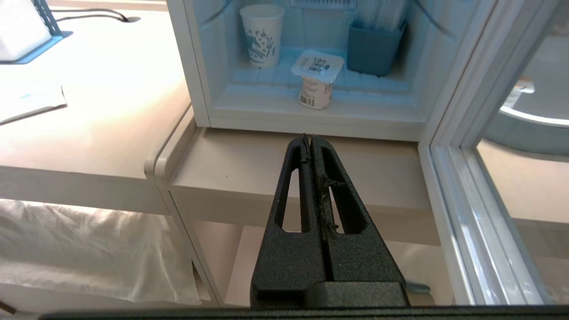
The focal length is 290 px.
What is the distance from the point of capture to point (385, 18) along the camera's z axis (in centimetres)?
44.3

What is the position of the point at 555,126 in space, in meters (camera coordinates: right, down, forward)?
(0.399, -0.049, 0.415)

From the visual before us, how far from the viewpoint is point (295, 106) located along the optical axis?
1.420 ft

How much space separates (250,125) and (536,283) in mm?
371

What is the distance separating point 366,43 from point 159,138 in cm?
35.7

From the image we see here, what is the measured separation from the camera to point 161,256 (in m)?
0.724

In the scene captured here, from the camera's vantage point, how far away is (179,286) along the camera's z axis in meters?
0.748

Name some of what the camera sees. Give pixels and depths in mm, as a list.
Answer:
- flat white foil lid (316, 66): 397 mm

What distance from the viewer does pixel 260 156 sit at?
430mm

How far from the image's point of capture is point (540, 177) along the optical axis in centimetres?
40.8

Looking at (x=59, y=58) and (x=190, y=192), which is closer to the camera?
(x=190, y=192)

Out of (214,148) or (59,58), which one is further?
(59,58)

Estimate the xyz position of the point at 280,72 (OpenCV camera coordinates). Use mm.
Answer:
(-7, -154, 502)

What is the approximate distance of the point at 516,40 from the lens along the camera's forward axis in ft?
0.841

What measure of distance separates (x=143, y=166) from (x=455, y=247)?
1.266 ft

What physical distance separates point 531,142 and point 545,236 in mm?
147

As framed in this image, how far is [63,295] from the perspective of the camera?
83.1 cm

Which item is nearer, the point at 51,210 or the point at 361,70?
the point at 361,70
